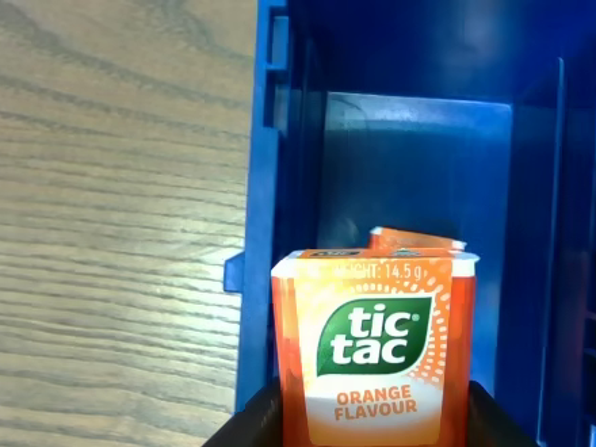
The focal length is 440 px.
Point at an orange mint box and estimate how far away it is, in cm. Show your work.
Location: (373, 305)
Edges: (279, 367), (469, 367)
Apparent size = 469 - 279 = 190 px
Real size: about 3.3 cm
Distance = focal length * real size / apparent size = 440 * 3.3 / 190 = 7.6 cm
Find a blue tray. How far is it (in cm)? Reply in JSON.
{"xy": [572, 133], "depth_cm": 13.3}
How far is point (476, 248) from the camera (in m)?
0.185
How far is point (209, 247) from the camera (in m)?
0.187
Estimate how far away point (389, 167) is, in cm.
18.4
